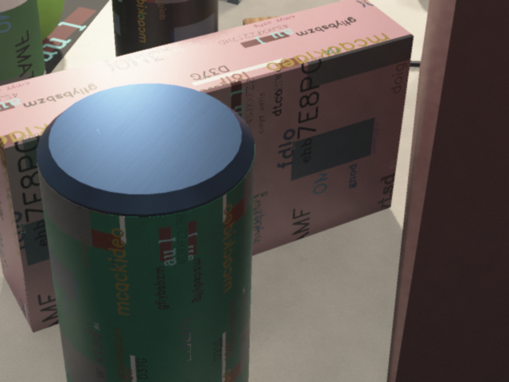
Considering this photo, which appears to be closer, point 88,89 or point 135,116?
point 135,116

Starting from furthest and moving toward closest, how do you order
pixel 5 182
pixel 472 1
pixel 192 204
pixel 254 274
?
1. pixel 254 274
2. pixel 5 182
3. pixel 192 204
4. pixel 472 1

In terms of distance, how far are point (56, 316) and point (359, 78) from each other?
0.156 metres

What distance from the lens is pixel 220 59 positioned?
1.315 feet

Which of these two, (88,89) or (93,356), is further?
(88,89)

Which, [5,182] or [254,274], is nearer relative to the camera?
[5,182]

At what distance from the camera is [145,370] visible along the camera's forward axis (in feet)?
1.067

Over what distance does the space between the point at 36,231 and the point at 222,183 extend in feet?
0.372

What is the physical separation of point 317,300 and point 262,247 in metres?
0.037

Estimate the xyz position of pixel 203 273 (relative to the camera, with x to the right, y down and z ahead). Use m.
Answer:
(-0.015, 0.025, 0.307)

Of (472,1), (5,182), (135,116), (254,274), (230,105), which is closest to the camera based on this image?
(472,1)

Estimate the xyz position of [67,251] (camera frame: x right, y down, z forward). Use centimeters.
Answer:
(-5.6, 1.8, 30.6)

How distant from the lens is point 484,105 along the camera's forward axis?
0.231 m

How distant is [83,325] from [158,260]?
0.042 meters

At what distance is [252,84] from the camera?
39.2 centimetres

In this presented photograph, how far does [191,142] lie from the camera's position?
0.306 meters

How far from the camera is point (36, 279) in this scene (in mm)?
394

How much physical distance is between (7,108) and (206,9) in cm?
15.3

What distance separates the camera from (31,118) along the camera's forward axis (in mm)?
366

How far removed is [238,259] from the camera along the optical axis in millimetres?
318

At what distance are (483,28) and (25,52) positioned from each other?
0.336m

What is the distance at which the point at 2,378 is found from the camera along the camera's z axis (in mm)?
391

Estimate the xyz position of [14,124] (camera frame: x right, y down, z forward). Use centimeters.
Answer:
(-8.5, -2.4, 36.3)
